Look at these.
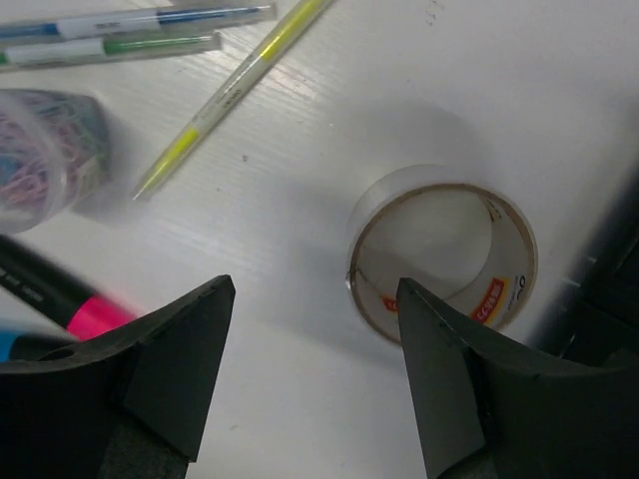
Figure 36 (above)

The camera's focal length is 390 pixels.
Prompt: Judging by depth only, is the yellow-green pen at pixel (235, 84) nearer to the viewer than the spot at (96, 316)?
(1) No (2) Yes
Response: (2) Yes

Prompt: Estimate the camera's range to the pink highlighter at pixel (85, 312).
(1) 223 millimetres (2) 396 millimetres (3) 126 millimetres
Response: (1) 223 millimetres

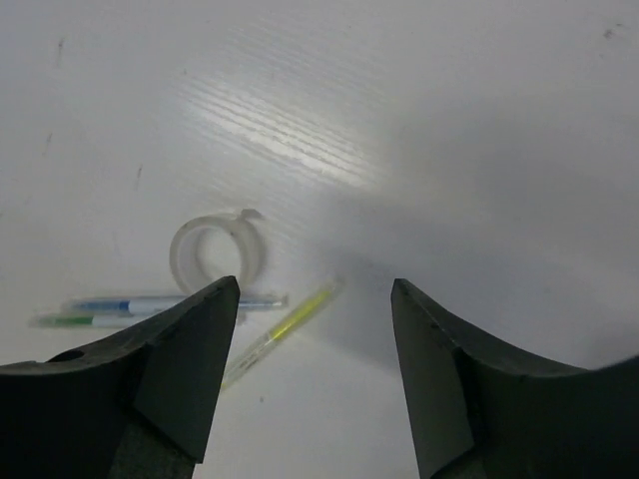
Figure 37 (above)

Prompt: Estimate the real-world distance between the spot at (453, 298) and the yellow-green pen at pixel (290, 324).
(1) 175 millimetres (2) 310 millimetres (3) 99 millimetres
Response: (3) 99 millimetres

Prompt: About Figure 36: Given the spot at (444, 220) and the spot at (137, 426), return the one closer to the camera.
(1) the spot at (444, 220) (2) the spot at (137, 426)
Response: (2) the spot at (137, 426)

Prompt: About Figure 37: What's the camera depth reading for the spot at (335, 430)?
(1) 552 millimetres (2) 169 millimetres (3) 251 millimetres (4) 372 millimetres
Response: (3) 251 millimetres

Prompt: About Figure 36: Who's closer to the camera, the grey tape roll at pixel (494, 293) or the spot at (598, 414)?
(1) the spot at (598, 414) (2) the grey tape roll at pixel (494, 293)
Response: (1) the spot at (598, 414)

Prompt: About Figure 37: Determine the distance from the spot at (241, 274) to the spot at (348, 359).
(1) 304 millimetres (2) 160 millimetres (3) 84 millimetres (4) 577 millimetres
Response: (3) 84 millimetres

